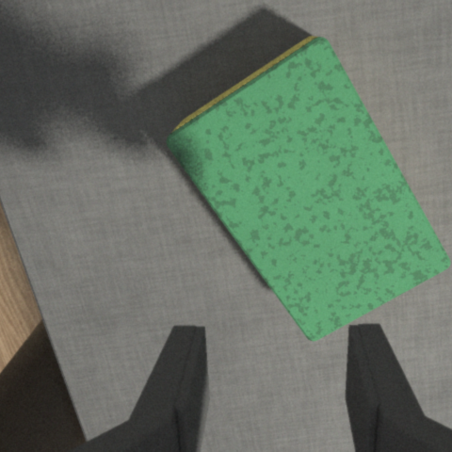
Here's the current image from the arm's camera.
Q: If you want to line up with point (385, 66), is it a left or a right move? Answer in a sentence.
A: With the gripper as reference, point (385, 66) sits to the right.
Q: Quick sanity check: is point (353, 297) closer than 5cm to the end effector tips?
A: nope
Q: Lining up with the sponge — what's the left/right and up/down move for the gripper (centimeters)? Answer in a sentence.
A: Depth aside, aligning with the sponge needs a move of 1.2cm to the right and 1.5cm up.
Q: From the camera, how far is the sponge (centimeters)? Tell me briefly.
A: The range from the camera to the sponge is 18.0cm.
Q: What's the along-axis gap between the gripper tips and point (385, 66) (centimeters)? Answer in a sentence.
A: The gripper's remaining advance to be level with point (385, 66) is 11.6cm.
